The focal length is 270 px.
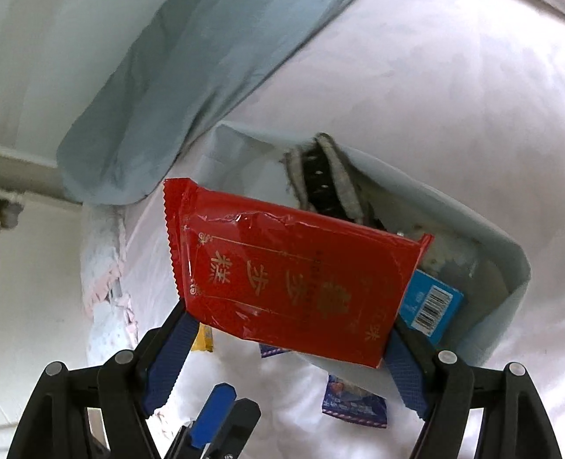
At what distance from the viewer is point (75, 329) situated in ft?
2.425

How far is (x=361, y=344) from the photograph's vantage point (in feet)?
0.304

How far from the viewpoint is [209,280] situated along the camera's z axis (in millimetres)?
96

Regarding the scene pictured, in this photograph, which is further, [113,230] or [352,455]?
[113,230]

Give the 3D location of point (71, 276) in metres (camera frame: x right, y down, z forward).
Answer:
(-0.836, 0.183, 0.823)

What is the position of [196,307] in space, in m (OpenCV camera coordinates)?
(-0.034, 0.031, 0.099)

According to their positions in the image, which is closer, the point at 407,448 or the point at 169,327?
the point at 169,327

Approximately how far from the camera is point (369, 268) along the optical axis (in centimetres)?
8.7

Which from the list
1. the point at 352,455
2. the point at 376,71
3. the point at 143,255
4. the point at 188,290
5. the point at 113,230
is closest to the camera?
the point at 188,290

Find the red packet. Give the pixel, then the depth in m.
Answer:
[293,273], 0.090 m

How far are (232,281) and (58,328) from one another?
1.066m

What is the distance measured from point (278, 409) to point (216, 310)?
281 millimetres

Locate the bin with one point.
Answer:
(503,260)

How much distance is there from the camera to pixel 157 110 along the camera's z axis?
0.529 meters

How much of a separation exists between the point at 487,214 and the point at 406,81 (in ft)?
0.608

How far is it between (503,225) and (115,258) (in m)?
1.030

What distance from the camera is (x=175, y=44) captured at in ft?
1.372

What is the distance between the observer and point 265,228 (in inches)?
3.47

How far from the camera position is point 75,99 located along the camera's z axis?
2.006ft
